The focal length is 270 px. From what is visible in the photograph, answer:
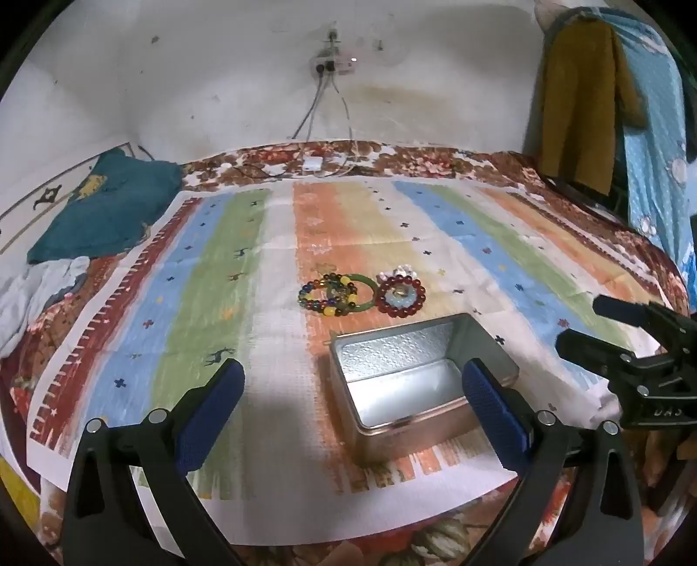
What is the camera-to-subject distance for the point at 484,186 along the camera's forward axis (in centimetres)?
91.9

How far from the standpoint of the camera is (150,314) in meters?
0.315

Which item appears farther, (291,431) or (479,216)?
(479,216)

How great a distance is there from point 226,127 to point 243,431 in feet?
3.869

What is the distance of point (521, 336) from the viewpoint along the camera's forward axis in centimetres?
30.3

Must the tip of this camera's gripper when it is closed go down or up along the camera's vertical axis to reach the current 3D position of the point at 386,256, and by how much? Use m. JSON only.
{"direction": "up", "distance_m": 0.089}

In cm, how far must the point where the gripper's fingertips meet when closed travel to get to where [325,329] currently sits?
19.4

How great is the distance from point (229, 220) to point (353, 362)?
50.1 cm

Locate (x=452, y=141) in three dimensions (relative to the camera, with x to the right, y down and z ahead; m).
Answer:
(0.492, -0.723, 1.120)

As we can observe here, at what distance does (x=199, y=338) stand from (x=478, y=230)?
23.28 inches

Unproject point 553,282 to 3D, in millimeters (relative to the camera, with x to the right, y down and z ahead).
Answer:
(390, -10, 417)

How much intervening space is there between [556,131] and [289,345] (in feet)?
4.746

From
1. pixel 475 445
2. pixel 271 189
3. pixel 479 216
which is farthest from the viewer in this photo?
pixel 271 189

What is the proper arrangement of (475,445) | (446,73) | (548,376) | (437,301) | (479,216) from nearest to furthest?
(475,445), (548,376), (437,301), (479,216), (446,73)

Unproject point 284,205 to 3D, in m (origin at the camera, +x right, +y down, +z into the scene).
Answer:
(-0.174, -0.209, 0.641)

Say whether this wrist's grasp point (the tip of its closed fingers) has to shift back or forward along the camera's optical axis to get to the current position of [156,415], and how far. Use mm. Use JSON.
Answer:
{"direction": "back", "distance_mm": 71}

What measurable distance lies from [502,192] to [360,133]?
657 millimetres

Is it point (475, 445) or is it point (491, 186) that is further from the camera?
point (491, 186)

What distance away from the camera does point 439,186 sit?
851 millimetres

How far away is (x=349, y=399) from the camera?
6.69 inches

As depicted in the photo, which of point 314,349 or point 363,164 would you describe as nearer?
point 314,349

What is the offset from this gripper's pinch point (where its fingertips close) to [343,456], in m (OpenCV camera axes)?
(-0.008, 0.106, 0.062)

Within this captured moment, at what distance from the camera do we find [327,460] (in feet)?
0.618

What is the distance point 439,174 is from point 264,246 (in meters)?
0.786

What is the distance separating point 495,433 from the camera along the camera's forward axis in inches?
2.85

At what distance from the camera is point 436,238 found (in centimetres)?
52.5

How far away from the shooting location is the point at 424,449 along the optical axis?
0.636 feet
